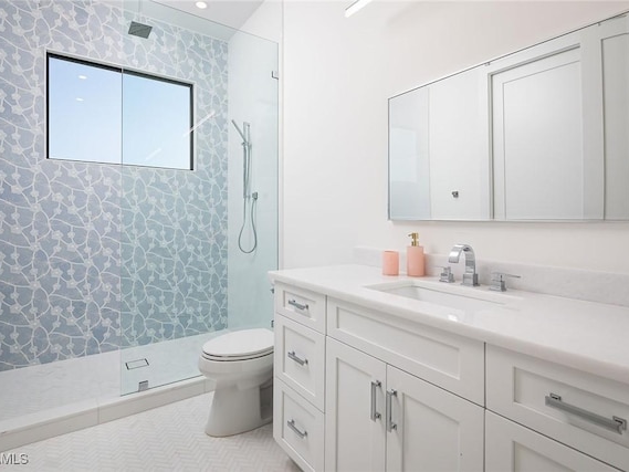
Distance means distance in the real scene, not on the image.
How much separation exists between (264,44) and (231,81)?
0.41 m

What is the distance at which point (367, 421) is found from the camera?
1097 mm

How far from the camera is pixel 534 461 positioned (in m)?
0.70

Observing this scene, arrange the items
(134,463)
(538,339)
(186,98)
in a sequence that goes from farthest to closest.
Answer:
(186,98) → (134,463) → (538,339)

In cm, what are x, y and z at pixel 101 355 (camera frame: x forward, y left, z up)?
(262, 166, -93)

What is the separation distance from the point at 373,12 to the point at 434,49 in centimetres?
49

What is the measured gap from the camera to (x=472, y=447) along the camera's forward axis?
0.80 m

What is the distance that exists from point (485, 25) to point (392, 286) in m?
1.04

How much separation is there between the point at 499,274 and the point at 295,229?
142cm

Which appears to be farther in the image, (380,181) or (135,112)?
(135,112)

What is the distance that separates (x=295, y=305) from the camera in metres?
1.45

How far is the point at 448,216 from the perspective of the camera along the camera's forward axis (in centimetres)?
145

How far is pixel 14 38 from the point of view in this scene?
91.6 inches

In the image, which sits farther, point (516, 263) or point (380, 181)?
point (380, 181)

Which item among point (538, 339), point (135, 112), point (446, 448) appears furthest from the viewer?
point (135, 112)

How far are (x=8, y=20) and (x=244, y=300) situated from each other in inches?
101

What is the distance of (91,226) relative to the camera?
259 cm

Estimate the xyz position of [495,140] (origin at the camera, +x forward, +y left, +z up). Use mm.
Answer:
(1291, -671, 353)

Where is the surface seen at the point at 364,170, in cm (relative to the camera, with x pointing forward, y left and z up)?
(184, -26, 35)

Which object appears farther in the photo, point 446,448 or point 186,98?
point 186,98

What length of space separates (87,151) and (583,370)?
3129 millimetres

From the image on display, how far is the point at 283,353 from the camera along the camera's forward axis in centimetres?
153

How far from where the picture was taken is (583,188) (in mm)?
1073
